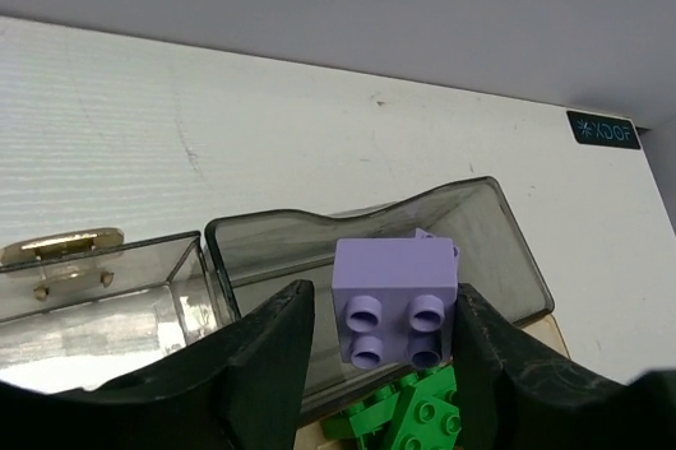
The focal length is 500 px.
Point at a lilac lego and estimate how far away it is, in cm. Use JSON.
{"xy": [392, 283], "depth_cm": 12.9}
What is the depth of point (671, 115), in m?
0.542
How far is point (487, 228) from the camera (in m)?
0.282
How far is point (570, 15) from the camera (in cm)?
33.2
